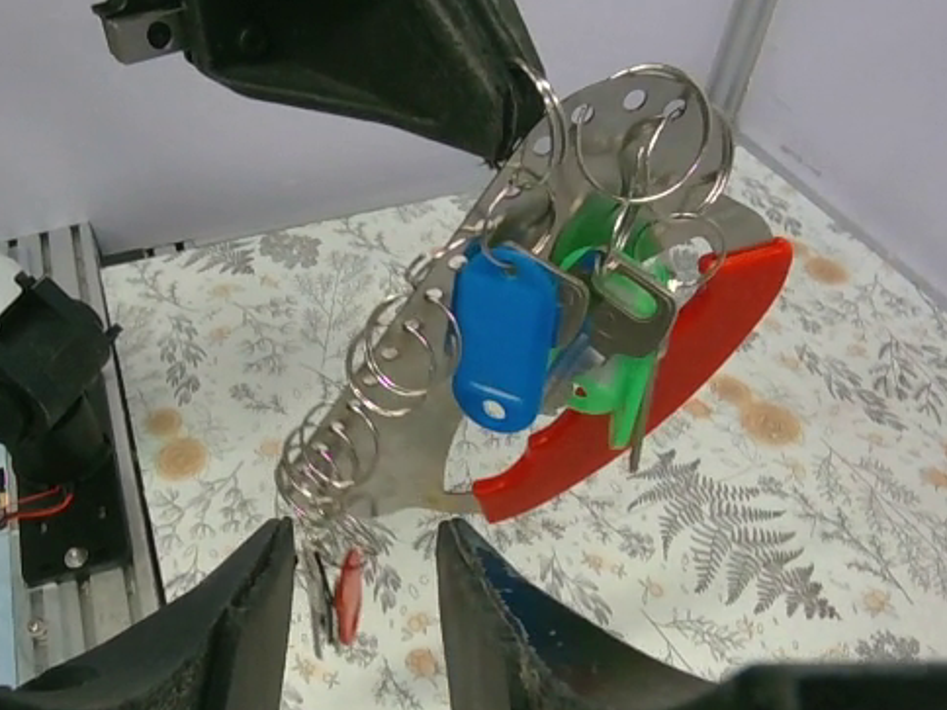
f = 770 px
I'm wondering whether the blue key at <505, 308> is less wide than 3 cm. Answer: Yes.
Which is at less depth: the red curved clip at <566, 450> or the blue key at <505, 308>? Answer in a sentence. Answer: The blue key is closer to the camera.
